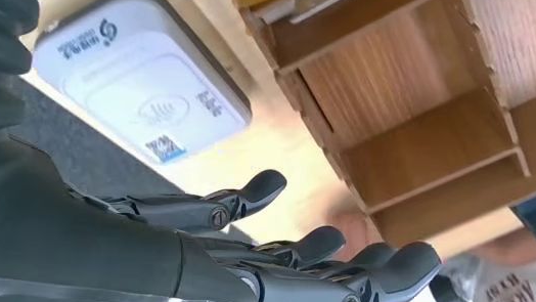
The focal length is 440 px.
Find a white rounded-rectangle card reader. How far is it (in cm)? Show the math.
Position in the image: (141, 87)
Edges: (80, 11), (198, 152)
Apparent span = sqrt((198 - 80)^2 + (152 - 11)^2) = 184 px
Actual span: about 12.8 cm
Depth = focal length * actual span / apparent span = 440 * 12.8 / 184 = 30.6 cm
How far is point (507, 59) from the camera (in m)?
0.292
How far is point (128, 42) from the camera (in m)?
0.261
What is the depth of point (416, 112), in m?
0.305
